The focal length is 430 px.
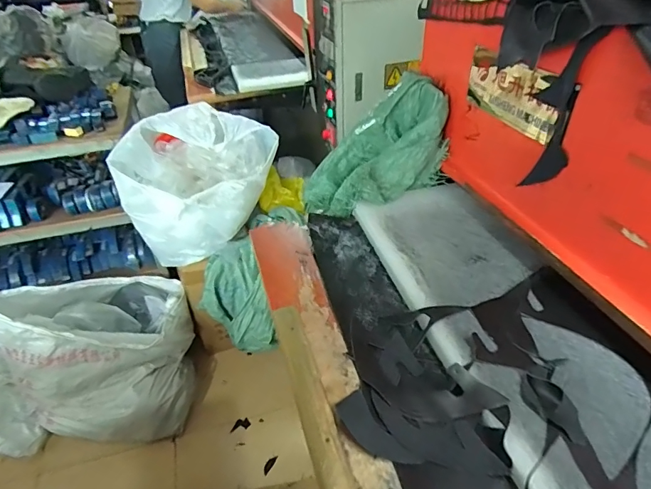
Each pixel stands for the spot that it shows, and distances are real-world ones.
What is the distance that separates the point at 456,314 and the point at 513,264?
0.595ft

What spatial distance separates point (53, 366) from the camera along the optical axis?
1.374m

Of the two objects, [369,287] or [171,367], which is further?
[171,367]

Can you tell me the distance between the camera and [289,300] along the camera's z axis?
778 mm

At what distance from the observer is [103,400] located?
1461 millimetres

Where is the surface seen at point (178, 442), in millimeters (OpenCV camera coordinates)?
(-550, 747, 1555)

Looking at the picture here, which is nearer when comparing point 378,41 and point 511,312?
point 511,312

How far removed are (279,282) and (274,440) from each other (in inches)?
39.99

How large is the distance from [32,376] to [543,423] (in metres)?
1.501

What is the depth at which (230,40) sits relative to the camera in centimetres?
249.1

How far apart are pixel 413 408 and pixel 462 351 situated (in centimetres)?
11.9

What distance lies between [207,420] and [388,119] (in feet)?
4.294

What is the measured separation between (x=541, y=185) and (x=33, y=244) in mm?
1795

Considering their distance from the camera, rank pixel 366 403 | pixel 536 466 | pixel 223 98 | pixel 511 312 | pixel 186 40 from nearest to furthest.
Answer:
pixel 536 466
pixel 366 403
pixel 511 312
pixel 223 98
pixel 186 40

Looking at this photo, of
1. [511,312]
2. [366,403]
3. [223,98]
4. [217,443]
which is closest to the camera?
[366,403]

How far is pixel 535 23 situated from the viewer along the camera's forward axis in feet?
2.141

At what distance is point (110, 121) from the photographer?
1642 millimetres

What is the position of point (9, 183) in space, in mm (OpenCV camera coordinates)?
(-1088, -202, 1505)

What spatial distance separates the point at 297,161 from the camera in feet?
6.960

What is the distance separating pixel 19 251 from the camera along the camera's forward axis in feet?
5.418

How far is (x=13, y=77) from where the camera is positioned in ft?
4.627

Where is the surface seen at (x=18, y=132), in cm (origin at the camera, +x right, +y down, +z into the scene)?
(-99.9, -36.0, 143.9)

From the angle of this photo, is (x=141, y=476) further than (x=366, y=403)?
Yes
